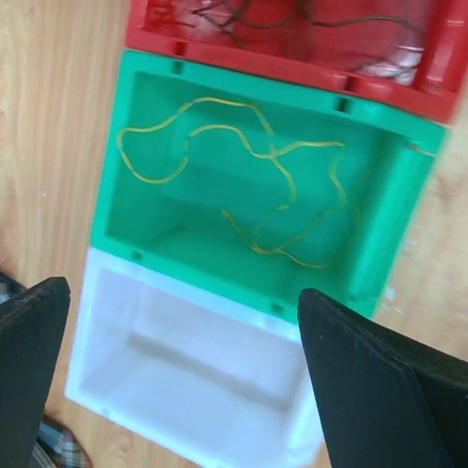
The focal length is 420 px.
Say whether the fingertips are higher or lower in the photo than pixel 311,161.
lower
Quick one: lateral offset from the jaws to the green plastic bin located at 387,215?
4 inches right
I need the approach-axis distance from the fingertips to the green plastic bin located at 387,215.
3 inches
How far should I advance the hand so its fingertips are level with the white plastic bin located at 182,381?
2 inches
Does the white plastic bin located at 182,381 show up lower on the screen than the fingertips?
yes
